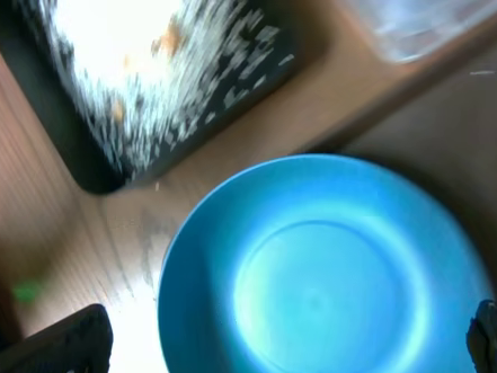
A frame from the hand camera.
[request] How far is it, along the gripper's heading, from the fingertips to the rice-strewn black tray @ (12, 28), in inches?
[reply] It's 11 in.
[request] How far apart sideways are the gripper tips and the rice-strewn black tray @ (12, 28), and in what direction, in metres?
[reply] 0.23 m to the left, more or less.
